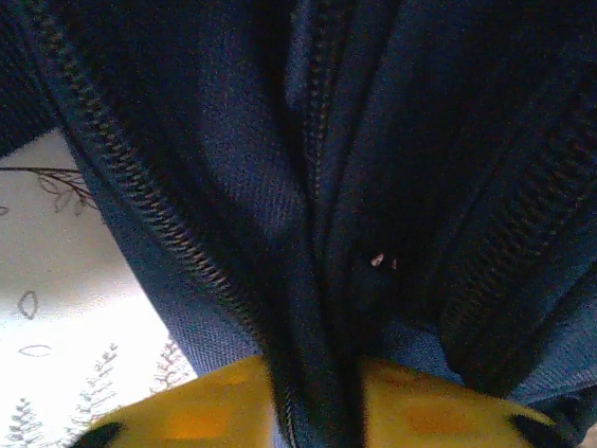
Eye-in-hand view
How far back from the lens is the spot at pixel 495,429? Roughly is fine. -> 6 centimeters.
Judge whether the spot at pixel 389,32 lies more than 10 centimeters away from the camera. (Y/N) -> N.
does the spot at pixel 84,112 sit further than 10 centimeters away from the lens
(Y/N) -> N.
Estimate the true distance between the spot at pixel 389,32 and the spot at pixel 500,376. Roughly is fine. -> 6 centimeters.
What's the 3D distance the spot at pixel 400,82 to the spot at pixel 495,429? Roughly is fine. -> 6 centimeters.
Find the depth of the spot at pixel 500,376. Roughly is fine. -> 8 centimeters.
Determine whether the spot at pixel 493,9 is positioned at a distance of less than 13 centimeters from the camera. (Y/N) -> Y.
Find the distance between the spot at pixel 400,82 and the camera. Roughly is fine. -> 7 centimeters.
